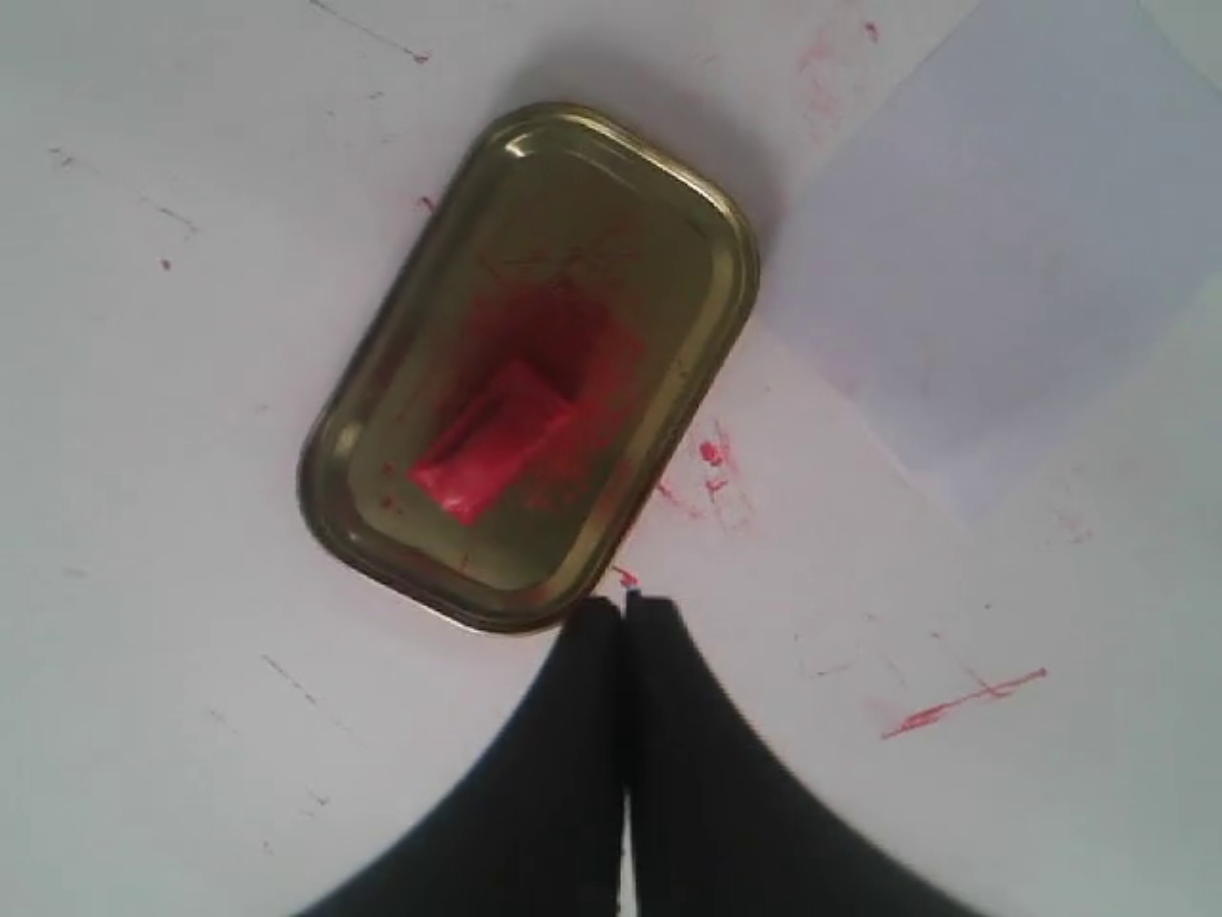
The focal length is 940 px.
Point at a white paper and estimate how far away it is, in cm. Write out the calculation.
Pixel: (1016, 228)
Endpoints: (852, 396), (1179, 58)
Size in pixels = √((1179 − 852)² + (396 − 58)²) = 470 px
True size ≈ 13.5 cm
Distance = focal length × true size ÷ size in pixels = 940 × 13.5 ÷ 470 = 27.0 cm
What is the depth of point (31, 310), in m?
0.24
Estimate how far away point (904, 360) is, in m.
0.27
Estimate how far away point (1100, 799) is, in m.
0.28
